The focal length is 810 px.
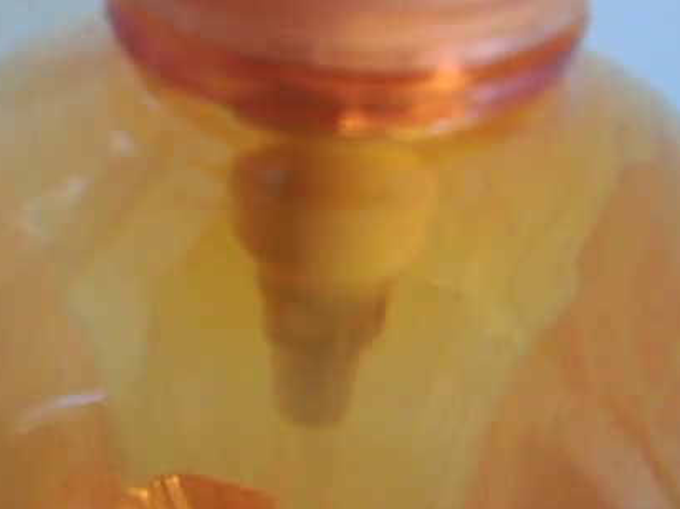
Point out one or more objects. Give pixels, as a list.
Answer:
- translucent bottle (323, 319)

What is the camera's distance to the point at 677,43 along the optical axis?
0.349 meters

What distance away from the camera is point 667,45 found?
350mm

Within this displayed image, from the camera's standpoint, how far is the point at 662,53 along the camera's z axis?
0.353 m

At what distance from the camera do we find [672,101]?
36.1 cm
